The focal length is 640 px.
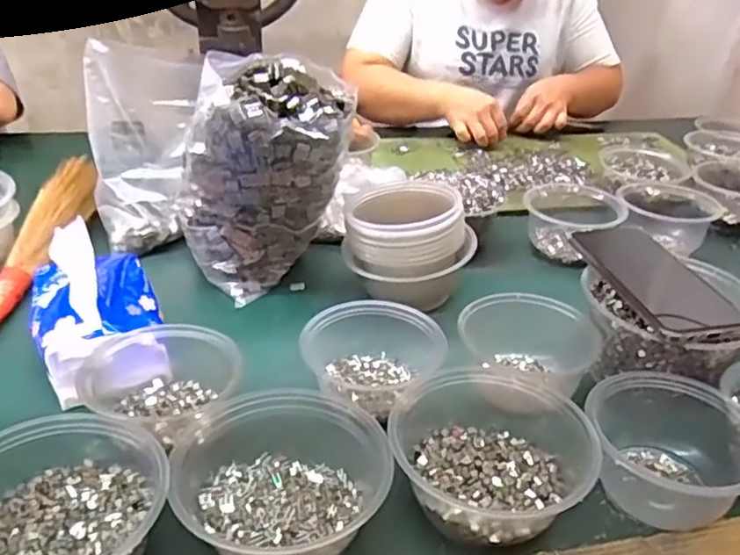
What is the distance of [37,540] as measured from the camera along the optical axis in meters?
0.40

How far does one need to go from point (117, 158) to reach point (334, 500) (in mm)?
514

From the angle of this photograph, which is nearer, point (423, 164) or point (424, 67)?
point (423, 164)

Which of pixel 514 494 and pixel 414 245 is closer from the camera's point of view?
pixel 514 494

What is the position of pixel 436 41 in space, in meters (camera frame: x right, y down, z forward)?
(0.114, -0.405, 1.106)

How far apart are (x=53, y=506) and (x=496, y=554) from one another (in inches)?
11.30

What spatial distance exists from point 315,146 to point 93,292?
23.5 centimetres

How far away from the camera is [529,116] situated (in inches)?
41.07

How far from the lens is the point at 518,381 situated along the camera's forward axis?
47.3 centimetres

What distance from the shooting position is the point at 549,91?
1025mm

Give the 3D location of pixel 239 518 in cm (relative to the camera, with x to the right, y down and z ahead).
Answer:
(-8.1, 15.0, 40.1)

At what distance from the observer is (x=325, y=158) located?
24.54 inches

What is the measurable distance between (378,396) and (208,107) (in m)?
0.30

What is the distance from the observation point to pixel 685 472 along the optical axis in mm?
473

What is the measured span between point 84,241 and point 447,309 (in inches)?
13.73

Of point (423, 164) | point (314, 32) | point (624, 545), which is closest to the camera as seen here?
point (624, 545)

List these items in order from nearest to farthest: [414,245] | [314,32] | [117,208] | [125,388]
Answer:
[125,388] < [414,245] < [117,208] < [314,32]

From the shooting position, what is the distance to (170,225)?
2.439ft

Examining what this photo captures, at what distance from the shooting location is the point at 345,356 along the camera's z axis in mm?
565

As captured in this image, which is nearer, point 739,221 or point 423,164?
point 739,221

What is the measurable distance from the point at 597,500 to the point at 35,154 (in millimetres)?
992

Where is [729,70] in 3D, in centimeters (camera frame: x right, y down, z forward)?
(71.7, -41.3, 128.7)

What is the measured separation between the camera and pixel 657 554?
41.2 cm
